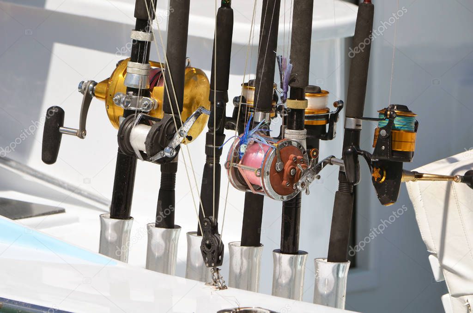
The distance from the pink fishing reel at (267,166) to the fishing reel at (142,117) is 0.23 m.
Straight-line distance, the gold fishing reel at (157,93) to the rod grip at (222,54): 0.14 m.
The distance between the lens and the rod grip at (222,54) is 1.51 m.
